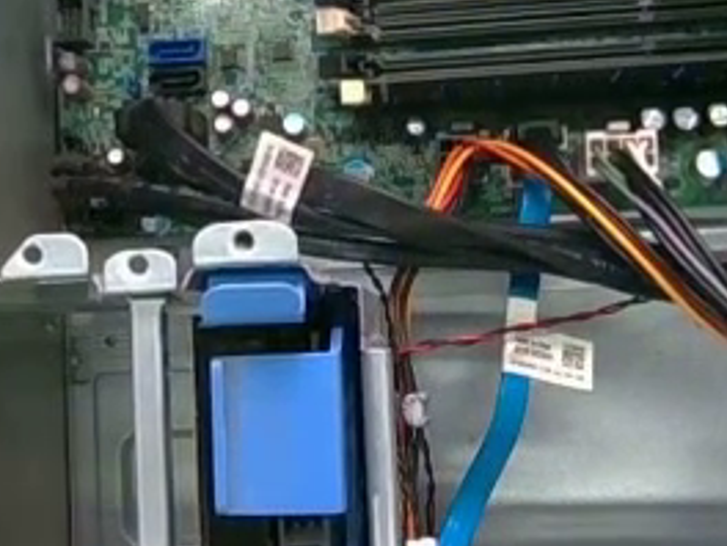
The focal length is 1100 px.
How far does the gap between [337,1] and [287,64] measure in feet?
0.09

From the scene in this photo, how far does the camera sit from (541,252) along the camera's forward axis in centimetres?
26.3

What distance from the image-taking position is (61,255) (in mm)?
180

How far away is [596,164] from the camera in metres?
0.29

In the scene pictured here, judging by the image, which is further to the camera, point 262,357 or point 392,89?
point 392,89

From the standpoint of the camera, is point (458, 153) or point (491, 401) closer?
point (458, 153)

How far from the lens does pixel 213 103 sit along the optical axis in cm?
31.7

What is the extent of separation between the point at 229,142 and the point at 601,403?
135mm

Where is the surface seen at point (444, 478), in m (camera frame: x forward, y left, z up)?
(0.332, -0.024, -0.061)

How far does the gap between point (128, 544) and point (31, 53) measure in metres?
0.15

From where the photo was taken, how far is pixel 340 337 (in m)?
0.19

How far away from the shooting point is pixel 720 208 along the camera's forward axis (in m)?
0.32

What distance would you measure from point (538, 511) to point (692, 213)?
0.10 m

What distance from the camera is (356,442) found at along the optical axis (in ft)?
0.62

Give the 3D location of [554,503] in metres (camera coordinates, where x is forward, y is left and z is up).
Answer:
(0.334, -0.056, -0.069)

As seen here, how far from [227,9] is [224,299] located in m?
0.17

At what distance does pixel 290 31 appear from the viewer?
12.77 inches

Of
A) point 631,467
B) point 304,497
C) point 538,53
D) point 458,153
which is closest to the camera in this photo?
point 304,497

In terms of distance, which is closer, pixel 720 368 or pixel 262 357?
pixel 262 357

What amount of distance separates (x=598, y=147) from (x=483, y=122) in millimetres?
36

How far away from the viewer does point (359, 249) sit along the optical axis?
10.29 inches

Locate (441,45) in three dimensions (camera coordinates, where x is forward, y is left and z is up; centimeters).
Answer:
(31.9, -2.2, 6.6)

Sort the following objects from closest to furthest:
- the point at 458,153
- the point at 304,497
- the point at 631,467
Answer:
the point at 304,497 → the point at 458,153 → the point at 631,467
